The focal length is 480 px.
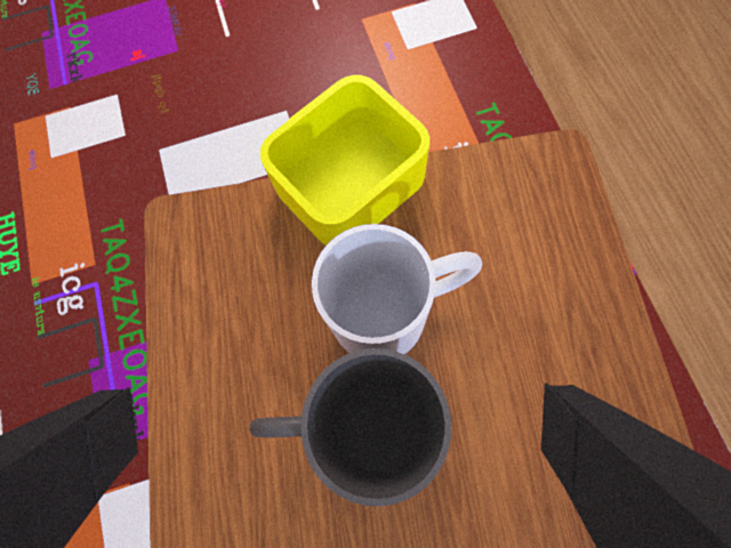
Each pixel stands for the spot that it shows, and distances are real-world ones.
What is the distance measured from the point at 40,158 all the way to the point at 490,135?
377 mm

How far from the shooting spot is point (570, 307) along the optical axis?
342 millimetres

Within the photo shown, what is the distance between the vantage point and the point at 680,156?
3.847 ft

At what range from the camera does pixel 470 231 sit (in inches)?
14.28

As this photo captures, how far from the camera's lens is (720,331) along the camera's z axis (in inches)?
41.15

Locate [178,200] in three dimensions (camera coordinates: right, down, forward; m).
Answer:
(-0.150, -0.059, 0.383)

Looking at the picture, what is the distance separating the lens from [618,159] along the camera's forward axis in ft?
3.869

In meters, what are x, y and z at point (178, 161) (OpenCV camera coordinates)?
(-0.155, -0.093, 0.394)

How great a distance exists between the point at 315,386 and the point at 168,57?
354 mm

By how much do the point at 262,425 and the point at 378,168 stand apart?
0.728ft

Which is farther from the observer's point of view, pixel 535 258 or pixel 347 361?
pixel 535 258

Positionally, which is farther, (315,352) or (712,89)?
(712,89)

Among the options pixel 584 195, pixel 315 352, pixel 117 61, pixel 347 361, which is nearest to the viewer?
pixel 347 361

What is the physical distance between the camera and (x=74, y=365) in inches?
13.72

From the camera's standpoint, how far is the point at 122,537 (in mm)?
313

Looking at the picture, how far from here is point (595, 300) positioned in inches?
13.47

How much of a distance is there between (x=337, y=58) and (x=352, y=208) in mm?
175
